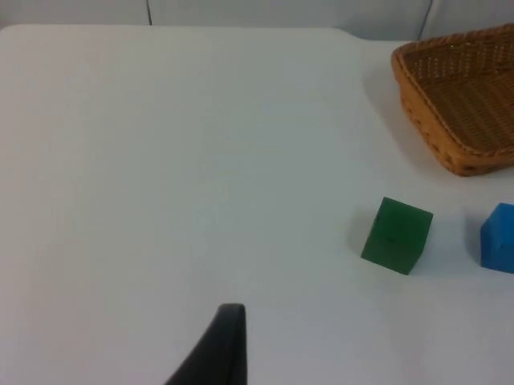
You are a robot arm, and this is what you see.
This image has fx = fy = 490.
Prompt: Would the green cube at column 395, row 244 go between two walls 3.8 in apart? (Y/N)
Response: Y.

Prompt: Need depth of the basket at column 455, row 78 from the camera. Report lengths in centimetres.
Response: The camera is 65.0 cm from the basket at column 455, row 78.

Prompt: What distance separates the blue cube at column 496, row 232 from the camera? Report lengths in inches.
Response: Its depth is about 19.0 in.

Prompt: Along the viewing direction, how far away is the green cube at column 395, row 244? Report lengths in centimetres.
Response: The camera is 46.2 cm from the green cube at column 395, row 244.

